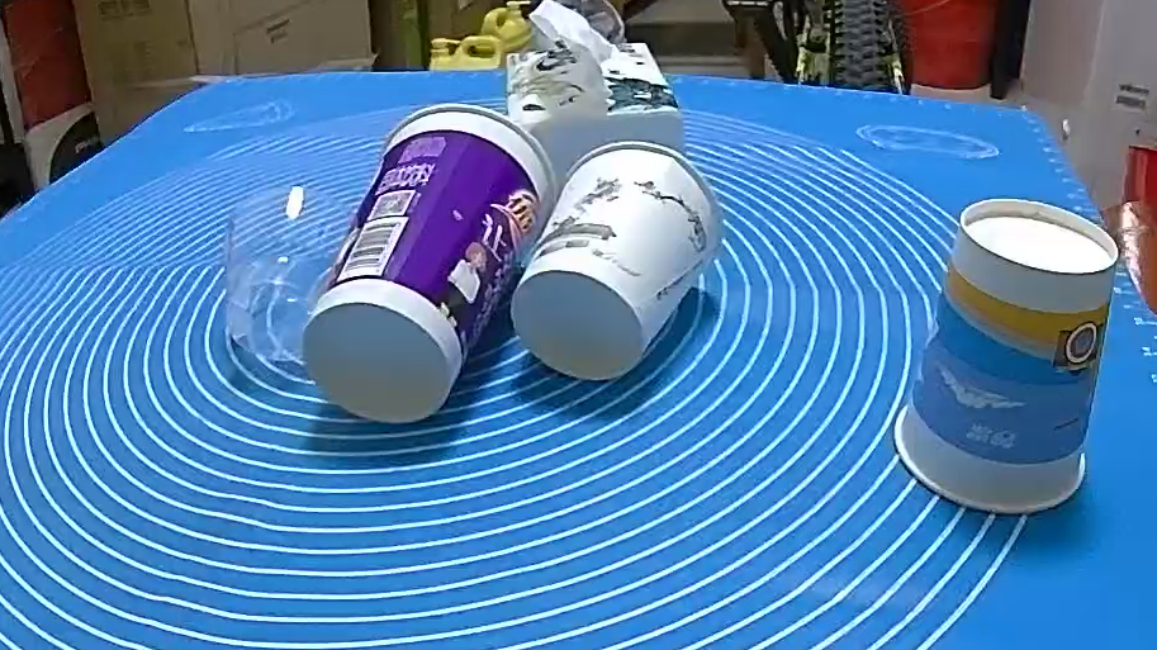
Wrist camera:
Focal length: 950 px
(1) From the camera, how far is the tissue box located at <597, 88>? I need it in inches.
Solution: 17.5 inches
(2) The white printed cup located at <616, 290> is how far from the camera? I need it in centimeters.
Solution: 30.9 centimeters
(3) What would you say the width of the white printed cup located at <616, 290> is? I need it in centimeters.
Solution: 5.7 centimeters
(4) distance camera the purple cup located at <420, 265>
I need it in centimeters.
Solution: 30.2 centimeters
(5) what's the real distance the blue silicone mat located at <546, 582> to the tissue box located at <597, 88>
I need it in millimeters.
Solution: 284 millimeters
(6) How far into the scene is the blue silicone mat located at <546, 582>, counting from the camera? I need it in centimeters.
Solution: 26.4 centimeters
